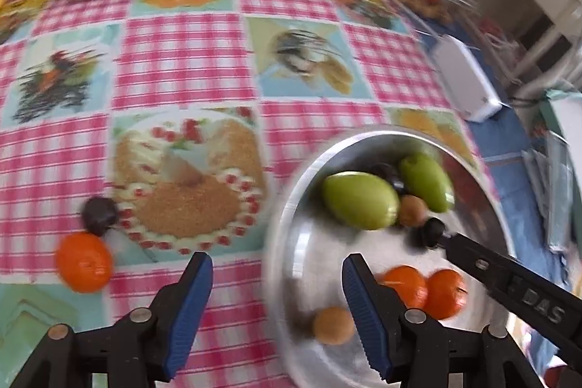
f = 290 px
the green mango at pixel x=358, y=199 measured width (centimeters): 5.2
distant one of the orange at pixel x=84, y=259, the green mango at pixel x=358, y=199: green mango
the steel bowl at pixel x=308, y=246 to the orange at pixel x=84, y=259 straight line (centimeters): 14.2
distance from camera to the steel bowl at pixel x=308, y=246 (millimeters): 195
